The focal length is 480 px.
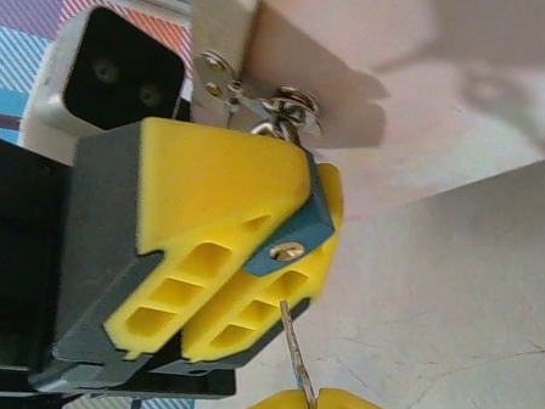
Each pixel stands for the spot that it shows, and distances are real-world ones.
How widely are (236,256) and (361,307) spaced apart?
214mm

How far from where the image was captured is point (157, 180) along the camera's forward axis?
0.338 feet

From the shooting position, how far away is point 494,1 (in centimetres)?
6.8

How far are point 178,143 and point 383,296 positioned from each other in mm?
209

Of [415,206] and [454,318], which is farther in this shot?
[415,206]

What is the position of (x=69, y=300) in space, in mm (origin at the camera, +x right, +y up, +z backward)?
(-46, -22, -110)

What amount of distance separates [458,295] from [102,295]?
7.10 inches

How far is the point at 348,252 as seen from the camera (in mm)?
333

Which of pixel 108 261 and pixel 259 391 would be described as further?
pixel 259 391

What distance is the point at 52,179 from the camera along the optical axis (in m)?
0.15

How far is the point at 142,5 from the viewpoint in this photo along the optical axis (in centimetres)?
78.1

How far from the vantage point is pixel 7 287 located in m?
0.13

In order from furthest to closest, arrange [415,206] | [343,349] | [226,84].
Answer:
1. [343,349]
2. [415,206]
3. [226,84]

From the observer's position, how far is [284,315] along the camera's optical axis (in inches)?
5.10

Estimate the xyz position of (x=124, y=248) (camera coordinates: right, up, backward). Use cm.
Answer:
(-3.0, -0.9, -10.0)

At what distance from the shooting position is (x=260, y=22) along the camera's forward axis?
0.10 metres

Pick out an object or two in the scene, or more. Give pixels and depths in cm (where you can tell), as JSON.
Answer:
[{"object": "padlock", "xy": [292, 233], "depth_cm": 10.4}, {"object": "key", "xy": [296, 351]}]

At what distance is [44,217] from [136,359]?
0.163 feet
